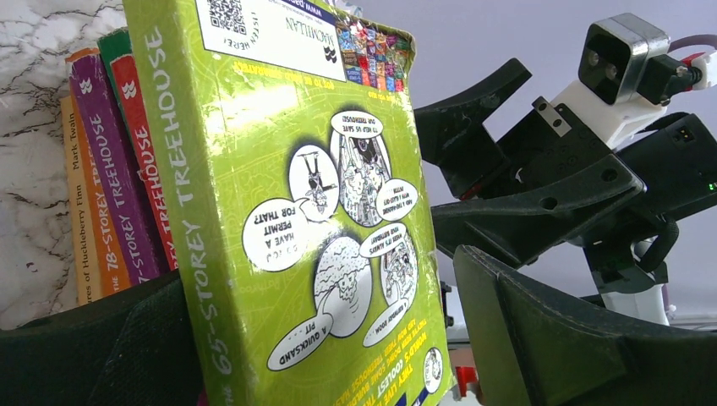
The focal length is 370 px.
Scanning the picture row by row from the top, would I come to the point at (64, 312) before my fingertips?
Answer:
no
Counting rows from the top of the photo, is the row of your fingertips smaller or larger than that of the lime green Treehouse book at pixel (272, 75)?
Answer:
larger
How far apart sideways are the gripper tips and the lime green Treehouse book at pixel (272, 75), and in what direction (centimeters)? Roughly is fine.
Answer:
left 2
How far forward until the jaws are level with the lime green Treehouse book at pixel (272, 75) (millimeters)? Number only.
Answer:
24
